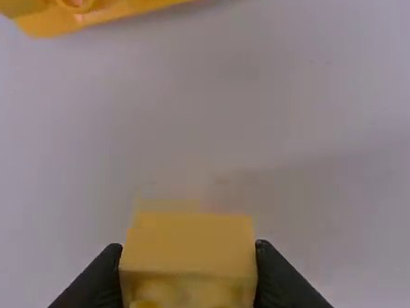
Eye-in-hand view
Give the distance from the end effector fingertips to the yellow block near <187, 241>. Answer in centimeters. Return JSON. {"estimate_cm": 1.0}
